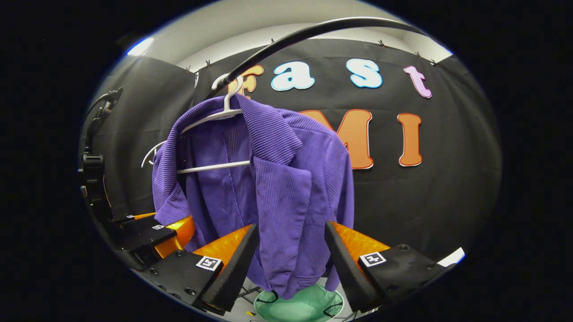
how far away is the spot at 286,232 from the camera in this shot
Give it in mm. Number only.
206
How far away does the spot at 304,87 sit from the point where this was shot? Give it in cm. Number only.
59.3
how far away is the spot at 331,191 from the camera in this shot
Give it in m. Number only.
0.216
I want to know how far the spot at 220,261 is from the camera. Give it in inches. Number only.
2.5
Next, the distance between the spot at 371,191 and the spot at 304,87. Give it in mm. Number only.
643
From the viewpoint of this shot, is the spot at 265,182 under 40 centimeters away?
Yes
